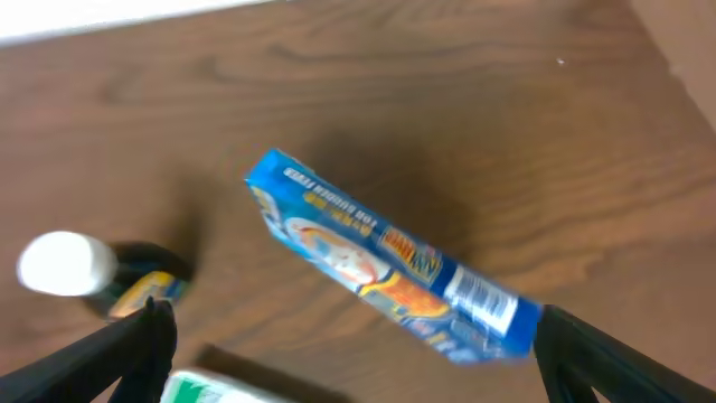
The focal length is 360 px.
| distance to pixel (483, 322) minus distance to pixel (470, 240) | -12.1 centimetres. |
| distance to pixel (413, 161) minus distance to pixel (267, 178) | 12.0 centimetres. |
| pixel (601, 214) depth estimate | 30.3 centimetres. |
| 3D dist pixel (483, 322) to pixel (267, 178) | 13.3 centimetres. |
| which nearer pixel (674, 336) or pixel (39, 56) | Pixel (674, 336). |
